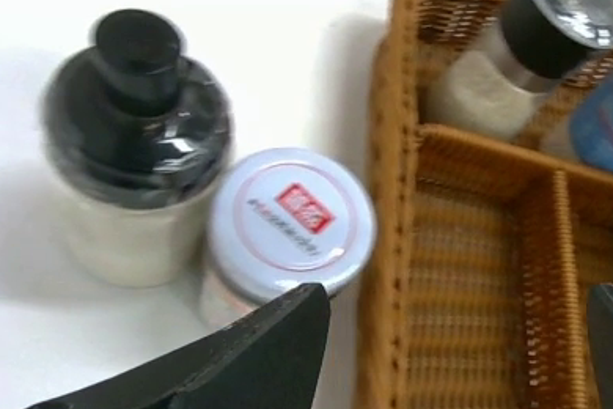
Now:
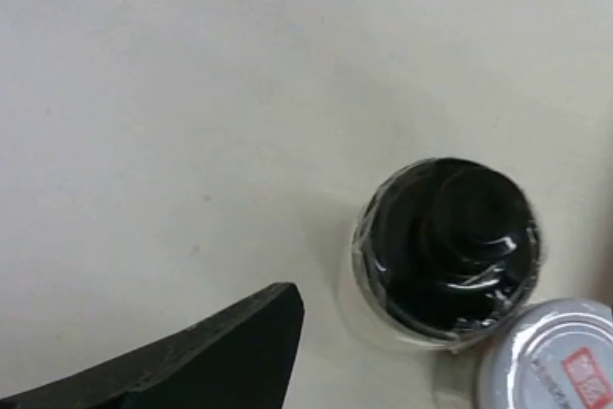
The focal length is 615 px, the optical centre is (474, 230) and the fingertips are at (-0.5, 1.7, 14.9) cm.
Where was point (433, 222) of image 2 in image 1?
[99, 70]
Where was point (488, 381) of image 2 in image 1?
[214, 232]
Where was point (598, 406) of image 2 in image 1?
[320, 226]
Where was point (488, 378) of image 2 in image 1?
[214, 229]
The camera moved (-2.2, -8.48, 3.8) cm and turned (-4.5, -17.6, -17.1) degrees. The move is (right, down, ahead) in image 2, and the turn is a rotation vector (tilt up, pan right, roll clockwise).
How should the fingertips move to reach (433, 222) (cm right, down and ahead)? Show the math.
Match in image 1: (99, 70)
Lens distortion: small
Without the rotation = (99, 70) rotated by (4.5, 17.6, 17.1) degrees = (376, -30)
Shift in y = -30 − 222 = -252 px
Pixels from centre = -30 − 230 = -260 px
Depth = (focal length × move down − pixels from centre × move ahead) ÷ shift = (615 × (-8.48) − (-260) × 3.8) ÷ (-252) = (-5215.2 − (-988)) ÷ (-252) = -4227.2 ÷ (-252) = 16.8 cm
Right of the camera = (x − centre x) × depth ÷ focal length = (433 − 474) × 16.8 ÷ 615 = -1.1 cm
Down from the camera = (y − centre y) × depth ÷ focal length = (222 − 230) × 16.8 ÷ 615 = -0.2 cm
Offset = (right, down, depth) − fingertips = (-1.1, -0.2, 16.8) − (-0.5, 1.7, 14.9) = (-0.6, -1.9, 1.9) cm
Between the fingers? no
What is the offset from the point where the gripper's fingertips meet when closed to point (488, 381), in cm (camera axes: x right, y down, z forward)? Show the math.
Match in image 1: (214, 232)
Lens distortion: small
Without the rotation = (214, 232) rotated by (4.5, 17.6, 17.1) degrees = (430, 141)
Shift in y = 141 − 381 = -240 px
Pixels from centre = 141 − 230 = -89 px
Depth = (focal length × move down − pixels from centre × move ahead) ÷ shift = (615 × (-8.48) − (-89) × 3.8) ÷ (-240) = (-5215.2 − (-338.2)) ÷ (-240) = -4877 ÷ (-240) = 20.3 cm
Right of the camera = (x − centre x) × depth ÷ focal length = (488 − 474) × 20.3 ÷ 615 = 0.5 cm
Down from the camera = (y − centre y) × depth ÷ focal length = (381 − 230) × 20.3 ÷ 615 = 5.0 cm
Offset = (right, down, depth) − fingertips = (0.5, 5.0, 20.3) − (-0.5, 1.7, 14.9) = (1.0, 3.3, 5.4) cm
Between the fingers? no
